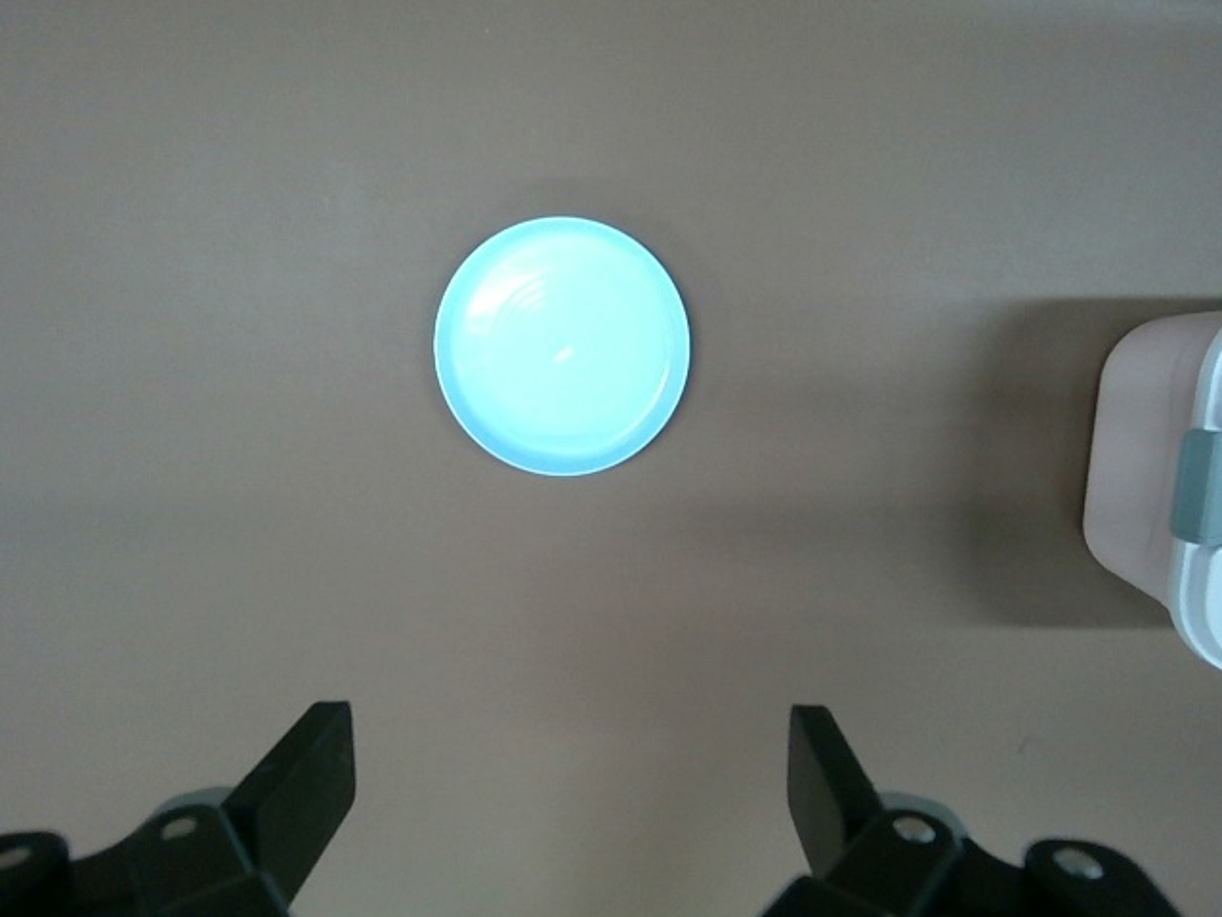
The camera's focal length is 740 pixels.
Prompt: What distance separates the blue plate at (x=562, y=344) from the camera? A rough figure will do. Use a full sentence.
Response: The blue plate at (x=562, y=344) is at a depth of 55 centimeters.

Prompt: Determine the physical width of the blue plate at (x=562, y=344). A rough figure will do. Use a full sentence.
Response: To fit around the blue plate at (x=562, y=344), the fingers should spread 18 centimeters.

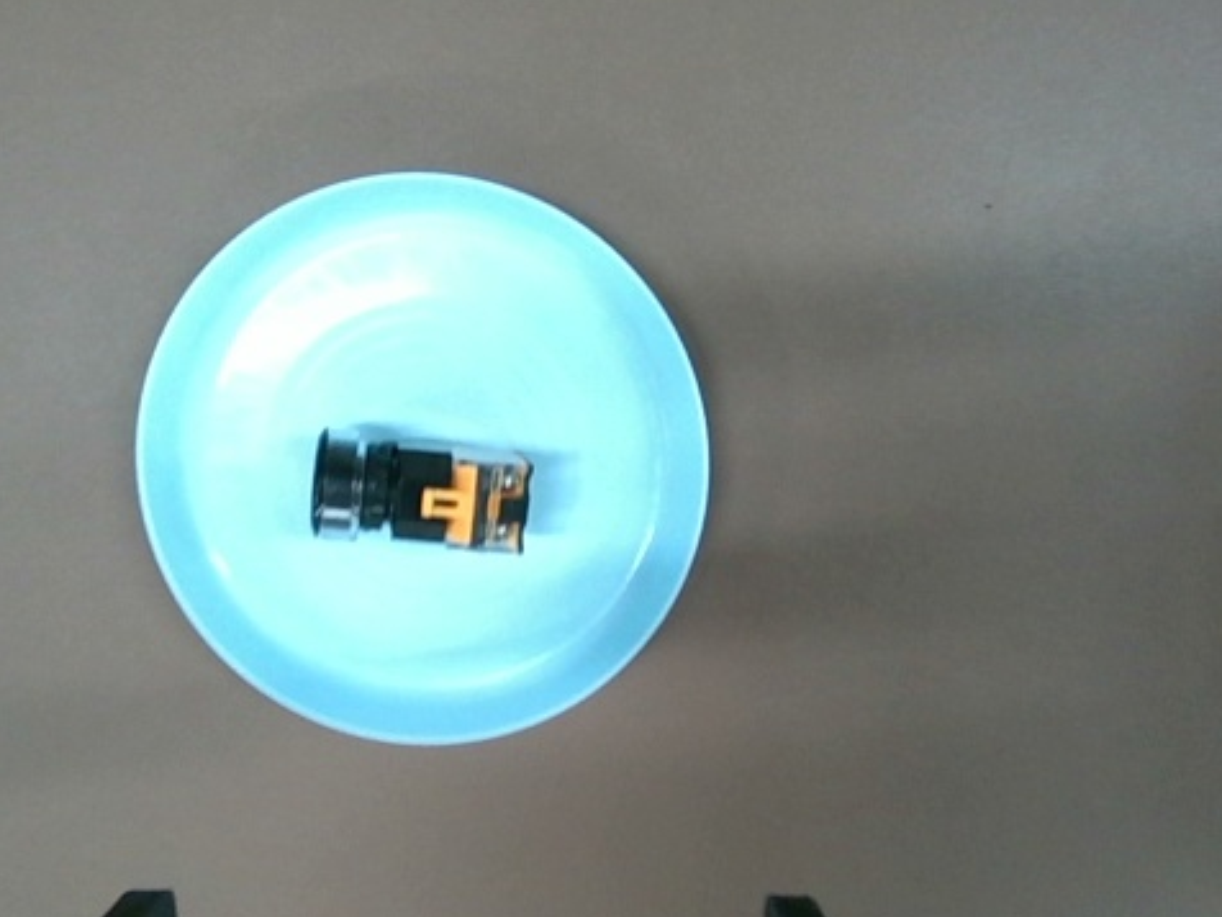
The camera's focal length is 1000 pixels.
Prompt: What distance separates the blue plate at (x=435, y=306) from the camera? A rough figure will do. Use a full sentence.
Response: The blue plate at (x=435, y=306) is at a depth of 32 centimeters.

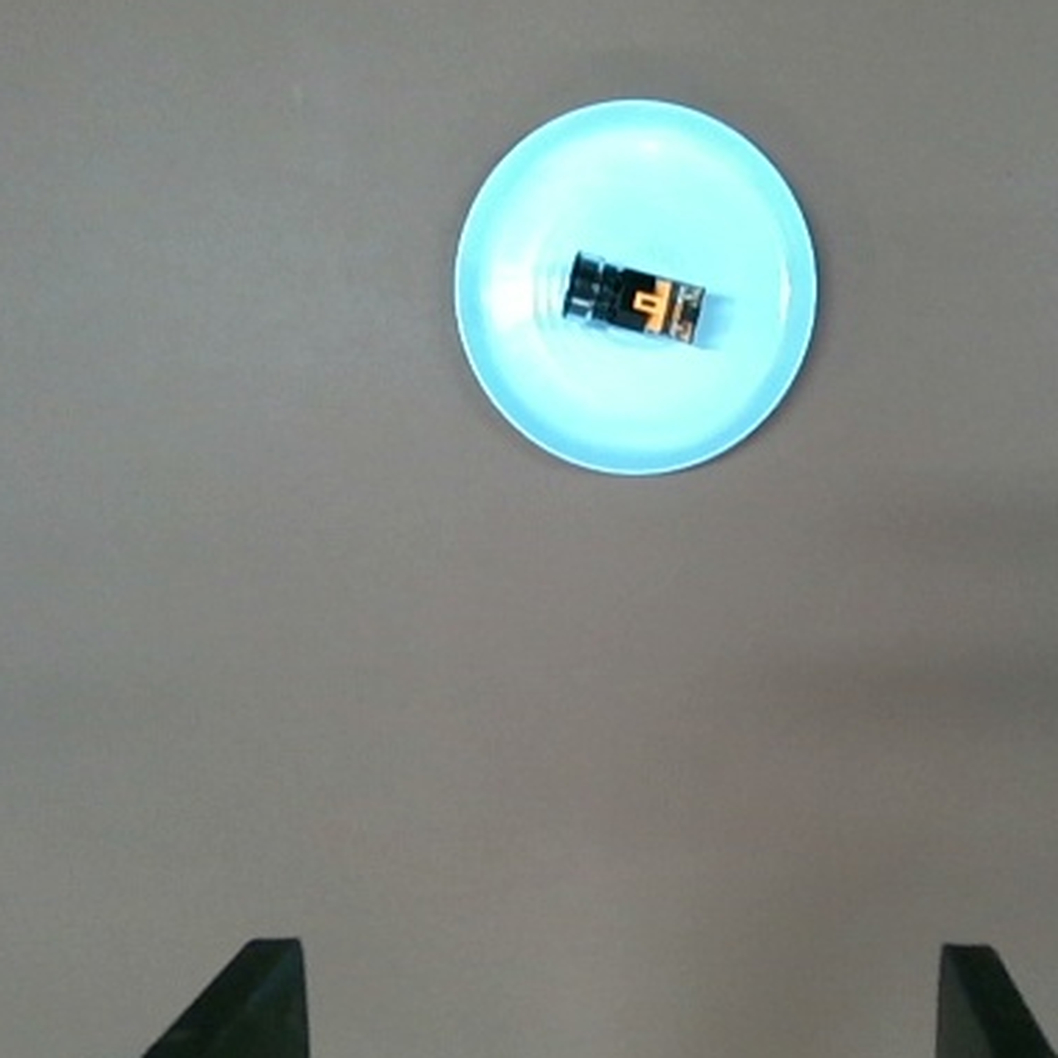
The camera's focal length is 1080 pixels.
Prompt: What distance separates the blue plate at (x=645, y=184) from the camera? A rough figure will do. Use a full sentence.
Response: The blue plate at (x=645, y=184) is at a depth of 55 centimeters.

